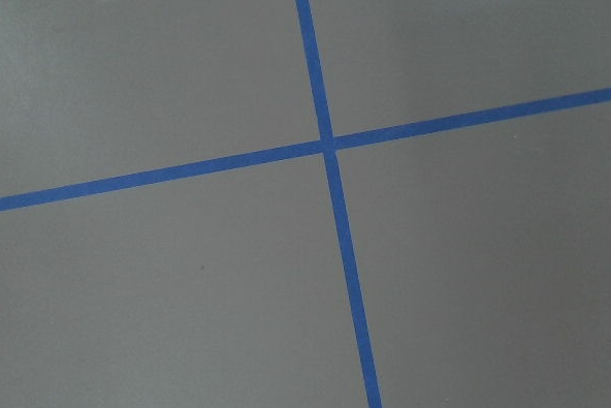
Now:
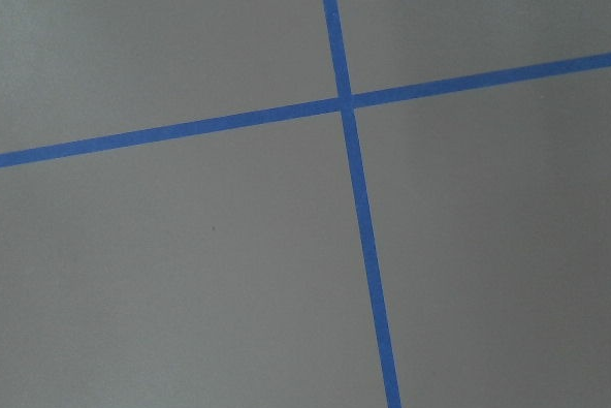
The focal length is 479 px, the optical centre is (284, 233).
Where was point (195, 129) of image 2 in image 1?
[184, 172]
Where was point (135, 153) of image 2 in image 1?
[127, 196]
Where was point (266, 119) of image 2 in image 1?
[252, 161]
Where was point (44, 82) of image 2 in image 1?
[38, 129]
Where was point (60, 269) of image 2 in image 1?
[54, 308]
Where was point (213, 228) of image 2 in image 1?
[202, 267]
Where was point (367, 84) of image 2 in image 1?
[348, 126]
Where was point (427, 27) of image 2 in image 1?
[404, 72]
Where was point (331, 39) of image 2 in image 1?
[313, 85]
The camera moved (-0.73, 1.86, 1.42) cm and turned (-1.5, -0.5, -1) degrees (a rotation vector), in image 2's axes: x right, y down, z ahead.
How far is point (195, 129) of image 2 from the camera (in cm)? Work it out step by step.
In image 1: (184, 172)
Lens distortion: small
Corrected for the turn = (184, 172) rotated by (1.5, 0.5, 1) degrees = (189, 158)
Parallax in y = 158 - 129 = 29 px
Pixels from centre = 158 - 233 = -75 px
Depth = (focal length · move down - pixels from centre · move ahead) / parallax = (479 · 1.86 - (-75) · 1.42) / 29 = (890.94 - (-106.5)) / 29 = 997.44 / 29 = 34.4 cm
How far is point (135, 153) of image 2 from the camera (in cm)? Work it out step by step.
In image 1: (127, 196)
Lens distortion: small
Corrected for the turn = (127, 196) rotated by (1.5, 0.5, 1) degrees = (132, 181)
Parallax in y = 181 - 153 = 28 px
Pixels from centre = 181 - 233 = -52 px
Depth = (focal length · move down - pixels from centre · move ahead) / parallax = (479 · 1.86 - (-52) · 1.42) / 28 = (890.94 - (-73.84)) / 28 = 964.78 / 28 = 34.5 cm
